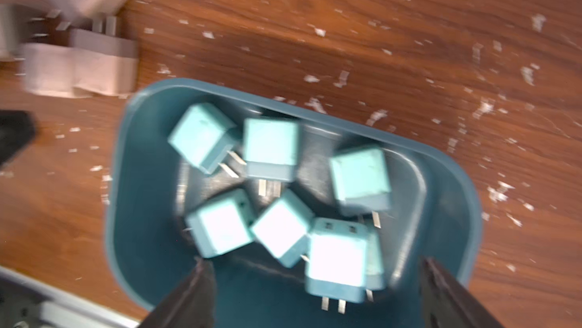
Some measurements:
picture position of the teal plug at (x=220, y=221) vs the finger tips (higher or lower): Higher
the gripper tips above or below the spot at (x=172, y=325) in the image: Above
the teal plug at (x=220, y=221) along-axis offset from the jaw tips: 4.0 inches
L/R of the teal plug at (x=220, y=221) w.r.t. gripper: Left
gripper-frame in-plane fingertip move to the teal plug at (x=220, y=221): Left: 2.8 inches, down: 3.0 inches
